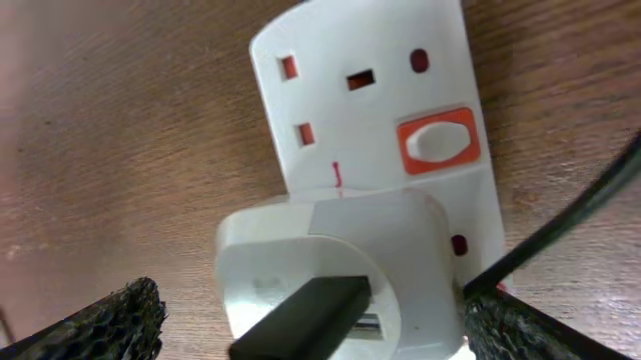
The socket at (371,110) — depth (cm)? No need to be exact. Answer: About 10 centimetres
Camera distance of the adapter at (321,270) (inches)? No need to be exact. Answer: About 3 inches
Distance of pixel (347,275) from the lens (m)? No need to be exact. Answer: About 0.07 metres
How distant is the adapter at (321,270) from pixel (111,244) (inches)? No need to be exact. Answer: About 7 inches
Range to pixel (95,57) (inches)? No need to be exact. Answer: About 7 inches
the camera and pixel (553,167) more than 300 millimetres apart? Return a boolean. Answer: False
